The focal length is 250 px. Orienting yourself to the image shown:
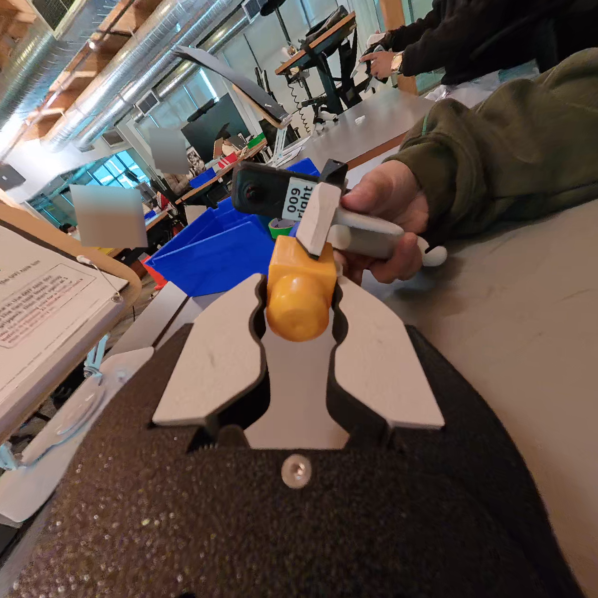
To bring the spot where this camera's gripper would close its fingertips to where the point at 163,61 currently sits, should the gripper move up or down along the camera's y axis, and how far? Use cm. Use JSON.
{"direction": "up", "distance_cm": 469.5}

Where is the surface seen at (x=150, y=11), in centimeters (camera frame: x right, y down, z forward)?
(-261.3, -506.9, 442.6)

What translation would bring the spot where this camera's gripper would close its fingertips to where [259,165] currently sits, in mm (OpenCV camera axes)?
(-36, -110, 84)

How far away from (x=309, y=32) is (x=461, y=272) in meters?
2.95

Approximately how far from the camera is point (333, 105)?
249.7 cm

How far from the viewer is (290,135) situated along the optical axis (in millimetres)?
3572

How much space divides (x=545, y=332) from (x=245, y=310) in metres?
0.18

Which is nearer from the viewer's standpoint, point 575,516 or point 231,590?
point 231,590

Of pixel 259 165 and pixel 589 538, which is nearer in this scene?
pixel 589 538

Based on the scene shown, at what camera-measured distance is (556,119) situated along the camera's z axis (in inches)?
8.02

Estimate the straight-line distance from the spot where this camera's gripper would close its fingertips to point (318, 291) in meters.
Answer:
0.04

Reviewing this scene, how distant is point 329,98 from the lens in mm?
2448

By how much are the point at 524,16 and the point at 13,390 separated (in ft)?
4.37

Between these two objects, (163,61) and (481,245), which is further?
(163,61)

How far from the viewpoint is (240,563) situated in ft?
0.13

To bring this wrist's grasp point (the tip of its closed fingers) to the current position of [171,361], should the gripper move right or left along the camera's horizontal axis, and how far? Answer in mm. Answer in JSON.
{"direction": "left", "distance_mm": 39}

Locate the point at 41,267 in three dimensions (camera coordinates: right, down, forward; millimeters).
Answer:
(-333, -41, 324)

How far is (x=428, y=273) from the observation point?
0.803ft

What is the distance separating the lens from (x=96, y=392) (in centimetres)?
38.7

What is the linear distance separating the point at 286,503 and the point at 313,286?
7.6 cm

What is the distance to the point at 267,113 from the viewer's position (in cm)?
100.3

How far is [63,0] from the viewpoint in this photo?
2495 mm

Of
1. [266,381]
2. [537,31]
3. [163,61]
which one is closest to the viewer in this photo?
[266,381]

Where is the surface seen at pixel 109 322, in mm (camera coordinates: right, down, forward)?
(-249, 31, 330)

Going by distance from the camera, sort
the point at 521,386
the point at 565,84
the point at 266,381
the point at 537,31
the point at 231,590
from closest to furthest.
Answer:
the point at 231,590, the point at 266,381, the point at 521,386, the point at 565,84, the point at 537,31

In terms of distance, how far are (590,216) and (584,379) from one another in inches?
5.99

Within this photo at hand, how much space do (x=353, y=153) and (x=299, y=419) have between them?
693 mm
